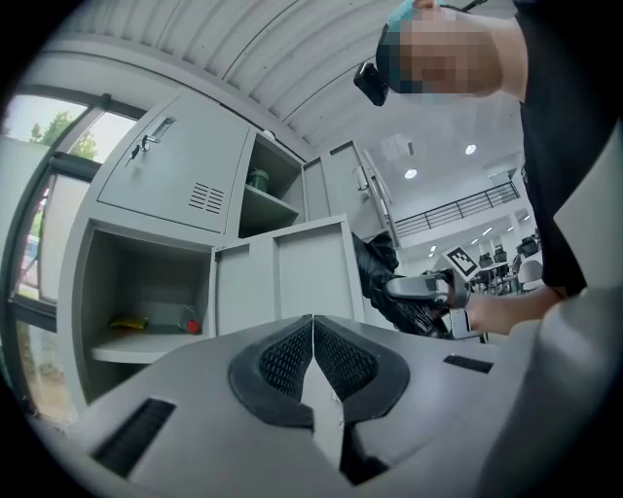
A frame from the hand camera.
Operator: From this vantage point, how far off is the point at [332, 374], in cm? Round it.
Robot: From the lens, the point at [332, 374] is about 8 centimeters away.
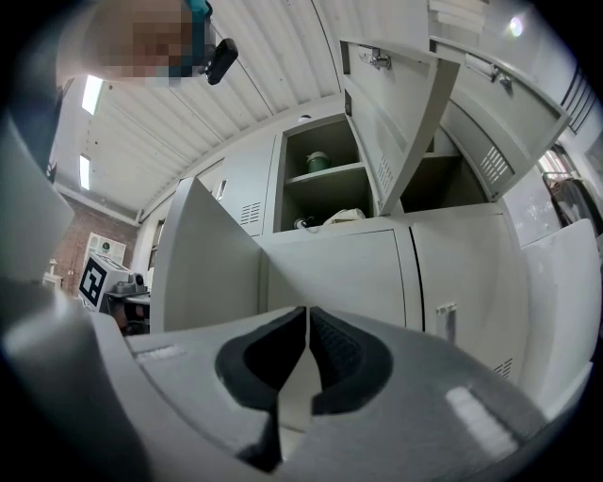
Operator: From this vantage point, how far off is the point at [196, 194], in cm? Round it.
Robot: From the lens, the point at [196, 194] is about 11 centimeters away.
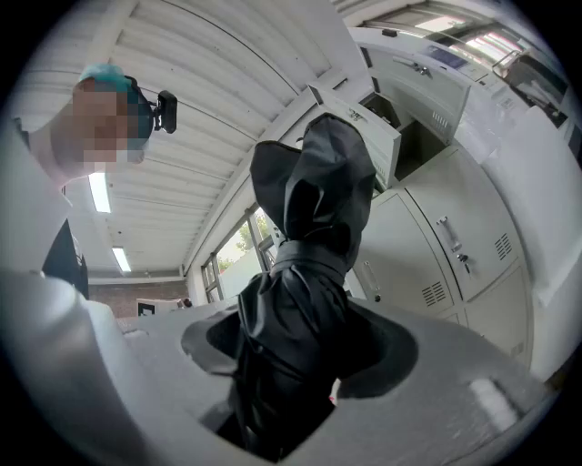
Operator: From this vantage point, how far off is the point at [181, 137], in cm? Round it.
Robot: From the lens, the point at [181, 137] is about 108 centimeters away.
